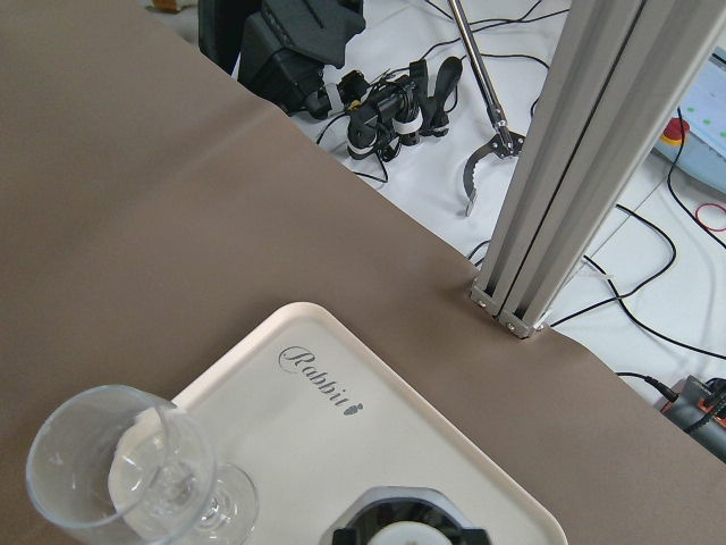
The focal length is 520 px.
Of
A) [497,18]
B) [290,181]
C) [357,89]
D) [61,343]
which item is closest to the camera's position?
[61,343]

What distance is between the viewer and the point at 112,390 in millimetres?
248

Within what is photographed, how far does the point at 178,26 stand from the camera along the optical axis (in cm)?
87.7

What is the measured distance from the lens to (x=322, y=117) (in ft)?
2.477

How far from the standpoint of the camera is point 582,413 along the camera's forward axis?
43.3cm

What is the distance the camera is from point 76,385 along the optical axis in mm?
457

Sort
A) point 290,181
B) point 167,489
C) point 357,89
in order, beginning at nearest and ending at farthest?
point 167,489
point 290,181
point 357,89

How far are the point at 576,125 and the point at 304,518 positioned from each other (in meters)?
0.331

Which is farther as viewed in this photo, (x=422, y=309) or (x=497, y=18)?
(x=497, y=18)

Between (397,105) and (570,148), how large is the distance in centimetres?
36.3

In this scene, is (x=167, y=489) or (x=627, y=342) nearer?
(x=167, y=489)

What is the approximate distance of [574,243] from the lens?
0.344 metres

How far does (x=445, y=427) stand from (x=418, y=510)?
29.0cm

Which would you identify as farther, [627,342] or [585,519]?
[627,342]

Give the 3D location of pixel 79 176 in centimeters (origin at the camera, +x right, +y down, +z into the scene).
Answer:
(-31.5, -10.4, 58.0)

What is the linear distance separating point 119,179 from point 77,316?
165 millimetres

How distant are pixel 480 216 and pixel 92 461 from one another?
520 mm

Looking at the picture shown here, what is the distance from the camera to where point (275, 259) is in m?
0.519

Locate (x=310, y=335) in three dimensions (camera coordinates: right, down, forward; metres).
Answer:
(-0.049, 0.058, 0.474)

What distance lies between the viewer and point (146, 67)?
67.2 cm

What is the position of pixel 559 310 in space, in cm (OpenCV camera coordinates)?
(22.1, 4.5, 59.3)

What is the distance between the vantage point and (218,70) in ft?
2.179

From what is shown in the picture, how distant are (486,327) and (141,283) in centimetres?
33.0
